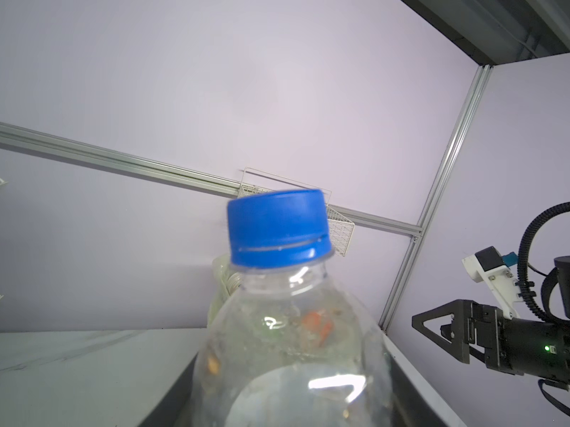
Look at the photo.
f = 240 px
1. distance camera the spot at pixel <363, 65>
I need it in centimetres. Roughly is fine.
Around 63 centimetres.
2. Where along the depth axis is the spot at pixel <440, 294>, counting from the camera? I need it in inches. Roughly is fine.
Around 32 inches.
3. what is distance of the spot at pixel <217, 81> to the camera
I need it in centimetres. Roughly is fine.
Around 54 centimetres.
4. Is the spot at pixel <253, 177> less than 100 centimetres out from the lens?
Yes.
